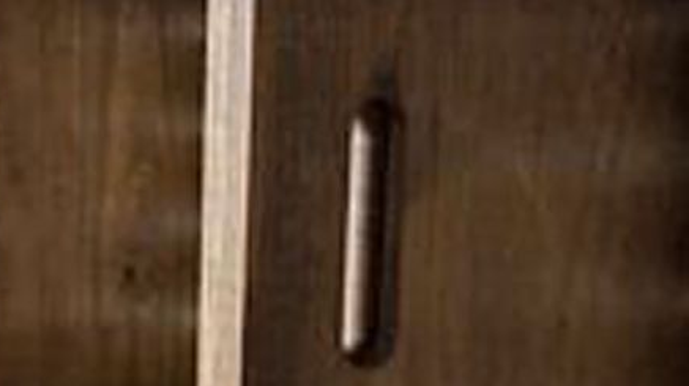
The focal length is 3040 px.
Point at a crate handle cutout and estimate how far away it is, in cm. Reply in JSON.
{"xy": [368, 233], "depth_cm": 130.6}
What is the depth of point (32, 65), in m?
1.621
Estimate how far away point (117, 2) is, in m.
1.623
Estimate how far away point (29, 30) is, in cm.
161.9
